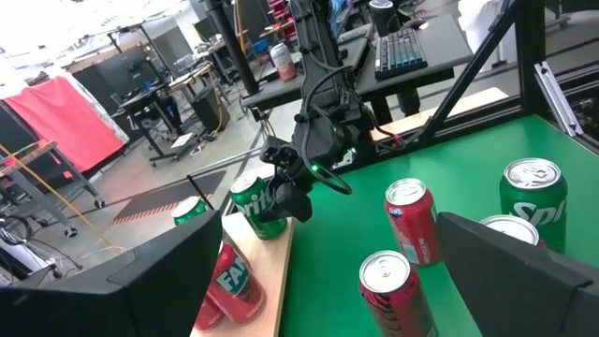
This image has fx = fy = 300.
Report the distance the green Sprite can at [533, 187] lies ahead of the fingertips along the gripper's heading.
Around 206 millimetres.
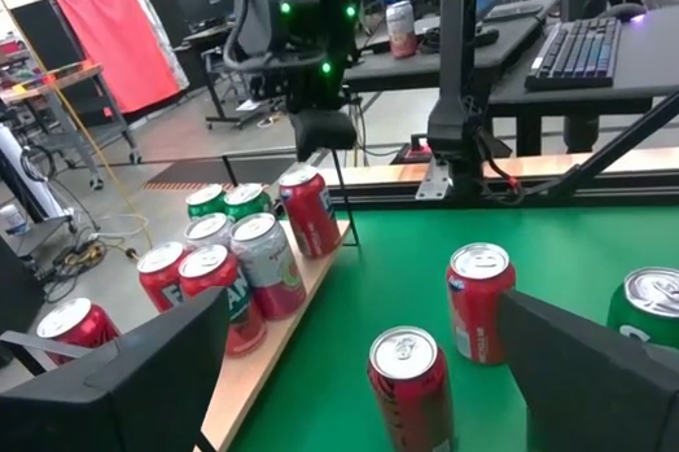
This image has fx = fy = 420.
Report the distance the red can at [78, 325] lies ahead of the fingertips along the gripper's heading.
Around 260 millimetres.
